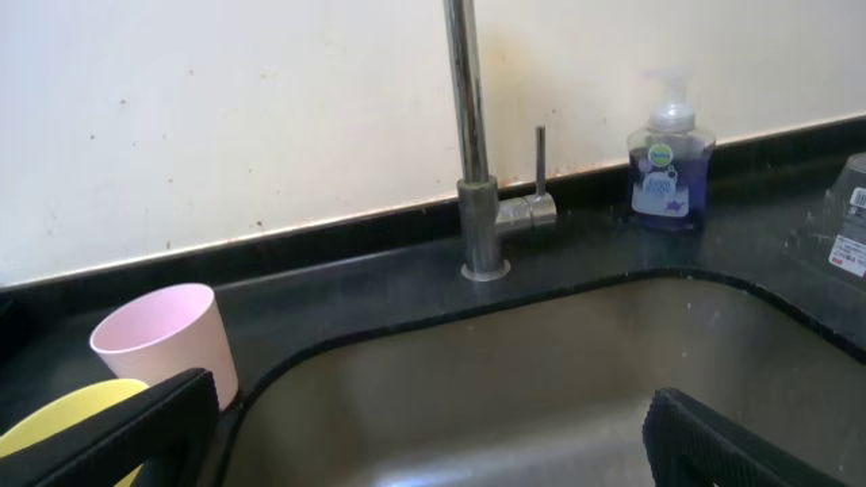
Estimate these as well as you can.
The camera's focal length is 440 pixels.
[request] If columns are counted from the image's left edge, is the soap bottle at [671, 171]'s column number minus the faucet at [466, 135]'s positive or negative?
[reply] positive
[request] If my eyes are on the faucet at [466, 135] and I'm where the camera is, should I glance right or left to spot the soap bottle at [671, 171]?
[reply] right
